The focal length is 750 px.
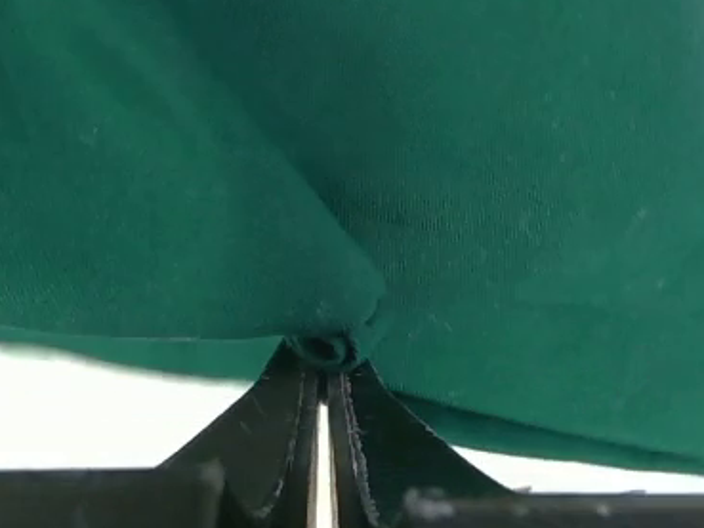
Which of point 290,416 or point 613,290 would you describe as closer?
point 290,416

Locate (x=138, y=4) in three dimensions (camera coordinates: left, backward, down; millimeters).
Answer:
(49, -170, -60)

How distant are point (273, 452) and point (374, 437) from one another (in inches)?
0.49

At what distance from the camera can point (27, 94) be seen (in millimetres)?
179

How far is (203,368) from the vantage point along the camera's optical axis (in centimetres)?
24.9

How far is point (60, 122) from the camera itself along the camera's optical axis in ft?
0.592

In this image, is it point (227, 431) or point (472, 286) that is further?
point (472, 286)

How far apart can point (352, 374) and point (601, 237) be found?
115mm

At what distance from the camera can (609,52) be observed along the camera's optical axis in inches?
7.20

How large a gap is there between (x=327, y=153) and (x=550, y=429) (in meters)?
0.116

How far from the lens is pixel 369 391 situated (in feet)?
0.345

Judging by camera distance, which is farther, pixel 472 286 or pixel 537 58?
pixel 472 286

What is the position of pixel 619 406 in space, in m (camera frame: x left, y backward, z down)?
(-0.083, -0.236, 0.045)

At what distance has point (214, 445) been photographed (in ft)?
0.282

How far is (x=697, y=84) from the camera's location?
0.629 feet

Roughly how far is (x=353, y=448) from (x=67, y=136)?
130 millimetres

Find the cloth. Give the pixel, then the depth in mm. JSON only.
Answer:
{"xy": [325, 345], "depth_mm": 129}

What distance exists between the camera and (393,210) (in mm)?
192
